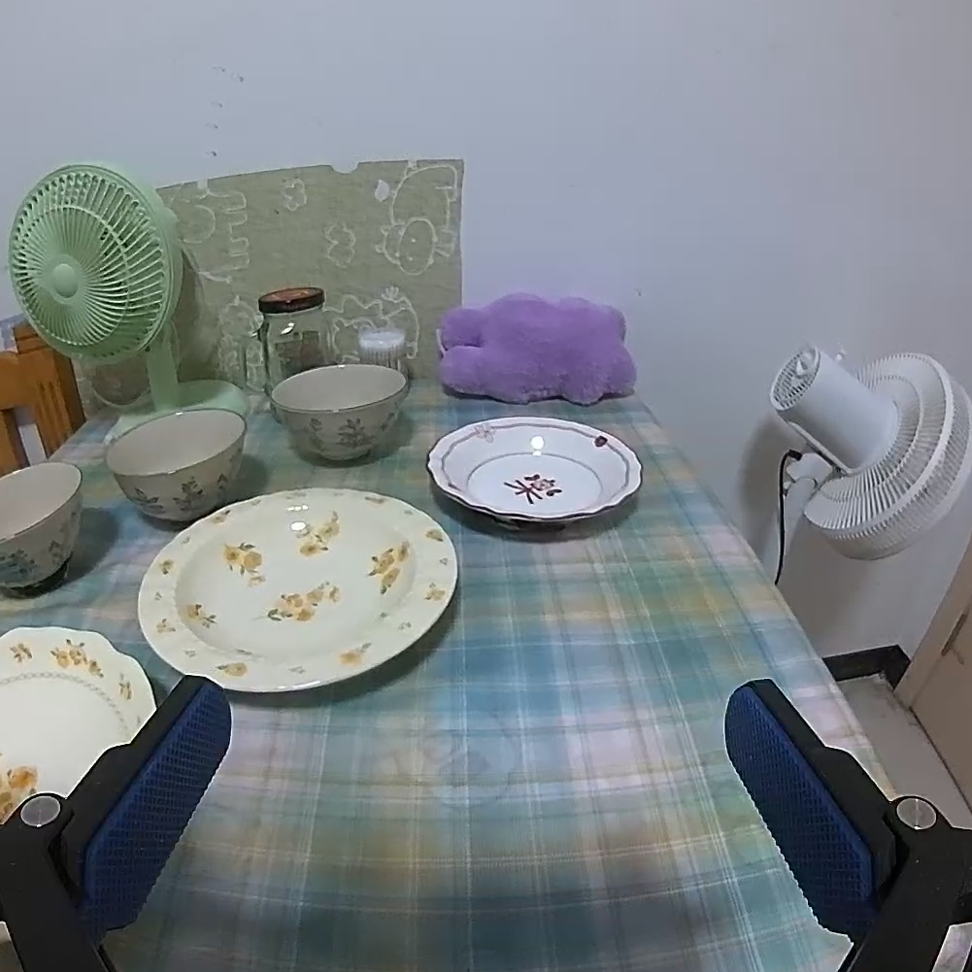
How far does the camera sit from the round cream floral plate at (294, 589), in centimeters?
approx. 39.1 cm
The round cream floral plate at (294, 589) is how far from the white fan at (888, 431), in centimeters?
approx. 67.9 cm
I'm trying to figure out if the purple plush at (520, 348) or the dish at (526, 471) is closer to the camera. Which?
the dish
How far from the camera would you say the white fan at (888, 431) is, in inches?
approx. 23.8 in
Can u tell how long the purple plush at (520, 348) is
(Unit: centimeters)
approx. 22.0 cm
